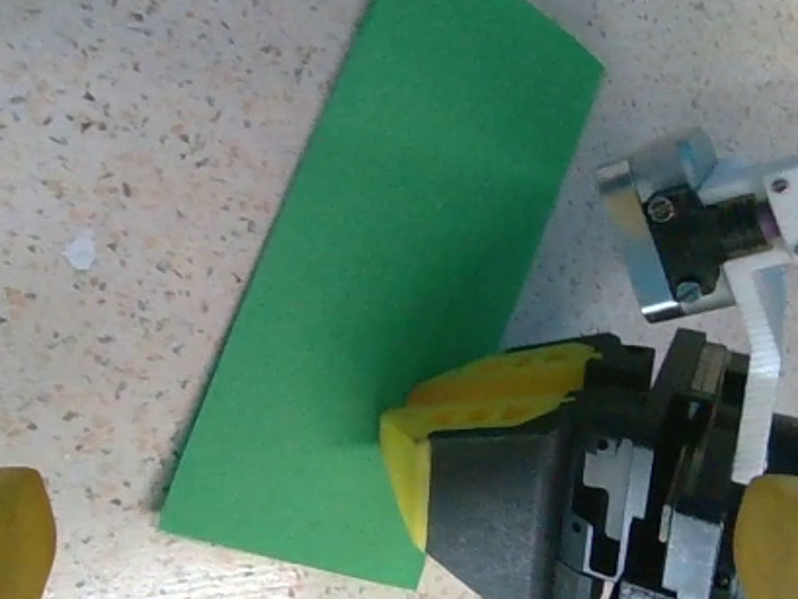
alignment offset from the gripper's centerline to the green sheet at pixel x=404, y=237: 0.004 meters right / 0.041 meters down
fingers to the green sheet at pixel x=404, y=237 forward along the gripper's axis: 0.153 meters
